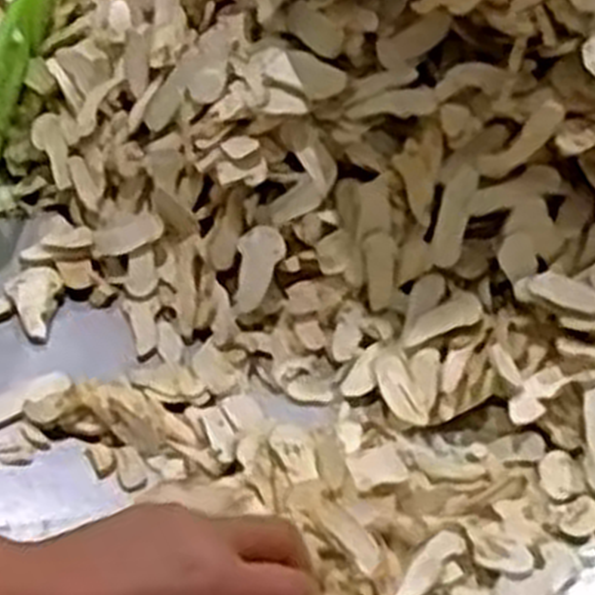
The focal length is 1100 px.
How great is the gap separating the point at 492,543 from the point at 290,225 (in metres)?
0.225

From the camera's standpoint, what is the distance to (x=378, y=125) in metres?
0.680

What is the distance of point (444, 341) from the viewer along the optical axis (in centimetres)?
66.1

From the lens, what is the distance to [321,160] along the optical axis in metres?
0.684

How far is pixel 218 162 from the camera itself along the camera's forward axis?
26.66 inches

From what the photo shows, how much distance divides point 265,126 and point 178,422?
0.194 m

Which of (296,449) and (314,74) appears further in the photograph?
(314,74)

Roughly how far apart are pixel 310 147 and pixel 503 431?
208mm

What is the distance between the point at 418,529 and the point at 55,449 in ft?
0.668

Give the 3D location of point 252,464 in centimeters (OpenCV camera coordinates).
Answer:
(-2.4, 8.8, 59.0)

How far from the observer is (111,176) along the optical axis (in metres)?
0.711

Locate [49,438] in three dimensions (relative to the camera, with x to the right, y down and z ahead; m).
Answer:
(-0.140, 0.080, 0.619)

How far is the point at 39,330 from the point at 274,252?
0.502ft

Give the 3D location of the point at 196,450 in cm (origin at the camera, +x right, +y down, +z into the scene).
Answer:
(-5.6, 8.4, 61.0)

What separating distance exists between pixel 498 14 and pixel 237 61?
0.563 feet

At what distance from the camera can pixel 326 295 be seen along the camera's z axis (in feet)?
2.225

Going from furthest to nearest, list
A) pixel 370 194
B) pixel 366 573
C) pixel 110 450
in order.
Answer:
pixel 370 194, pixel 110 450, pixel 366 573

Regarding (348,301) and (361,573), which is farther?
(348,301)

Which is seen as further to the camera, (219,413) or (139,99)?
(139,99)

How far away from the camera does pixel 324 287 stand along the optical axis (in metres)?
0.678

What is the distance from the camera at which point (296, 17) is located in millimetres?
694

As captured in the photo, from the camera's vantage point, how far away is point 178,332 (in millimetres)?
677

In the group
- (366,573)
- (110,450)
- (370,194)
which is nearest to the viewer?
(366,573)
